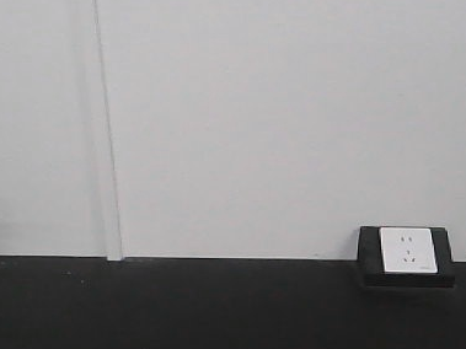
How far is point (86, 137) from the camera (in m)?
1.00
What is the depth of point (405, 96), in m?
0.96
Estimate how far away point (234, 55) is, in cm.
93.8
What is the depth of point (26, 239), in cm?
109.4
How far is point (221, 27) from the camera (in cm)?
92.1
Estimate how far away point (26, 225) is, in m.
1.08
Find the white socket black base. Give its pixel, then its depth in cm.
(416, 257), 99.6 cm
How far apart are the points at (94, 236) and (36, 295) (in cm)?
15.2
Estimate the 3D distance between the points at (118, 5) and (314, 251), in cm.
51.7
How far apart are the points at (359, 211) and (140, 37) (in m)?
0.46
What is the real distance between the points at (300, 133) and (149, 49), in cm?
27.2
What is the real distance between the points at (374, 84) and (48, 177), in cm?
56.5
